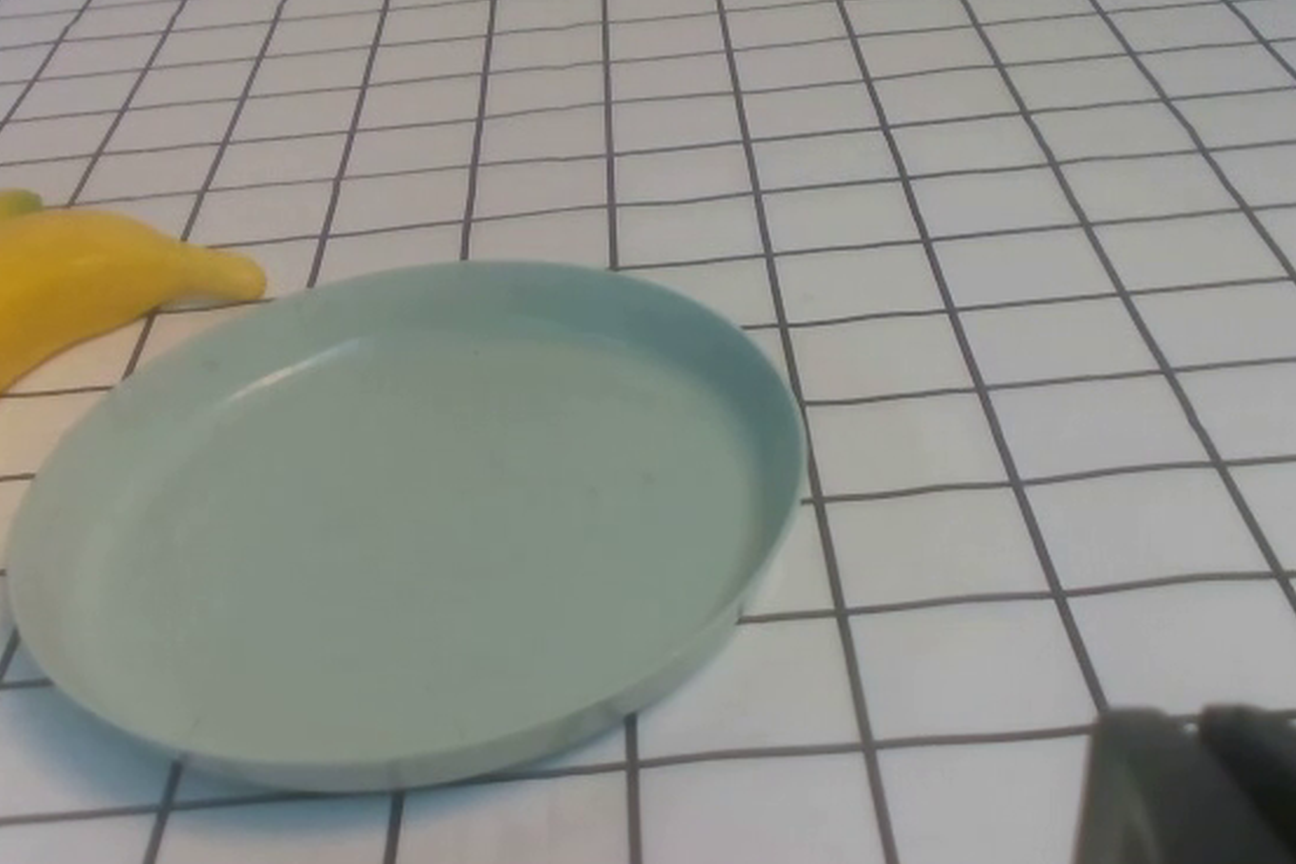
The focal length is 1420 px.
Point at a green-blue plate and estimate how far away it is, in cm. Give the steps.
Pixel: (401, 525)
Endpoints: (13, 607), (802, 449)
Apparent span = sqrt((802 - 13)**2 + (607 - 449)**2) = 805 px
Real span ~ 18.7 cm
Distance from the camera = focal length * real span / apparent span = 1420 * 18.7 / 805 = 33.0 cm
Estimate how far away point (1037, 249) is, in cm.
43.2
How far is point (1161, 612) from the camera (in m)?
0.316
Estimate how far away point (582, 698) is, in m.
0.309
